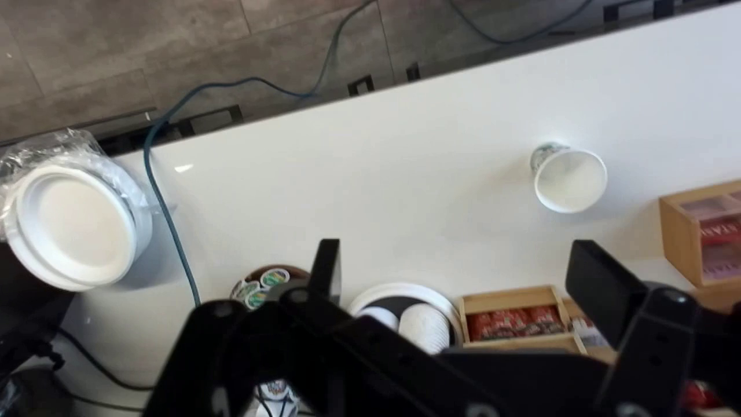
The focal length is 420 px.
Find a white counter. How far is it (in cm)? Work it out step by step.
Pixel: (347, 174)
Opposite edges: (445, 76), (498, 289)
Size in pixels = sqrt((498 - 445)^2 + (289 - 76)^2) = 219 px
Real size: about 37.9 cm
Distance = focal length * real size / size in pixels = 420 * 37.9 / 219 = 72.7 cm
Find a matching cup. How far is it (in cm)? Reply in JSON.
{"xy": [570, 179], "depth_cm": 59.3}
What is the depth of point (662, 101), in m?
0.598
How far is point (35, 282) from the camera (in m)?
0.823
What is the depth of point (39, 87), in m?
1.479
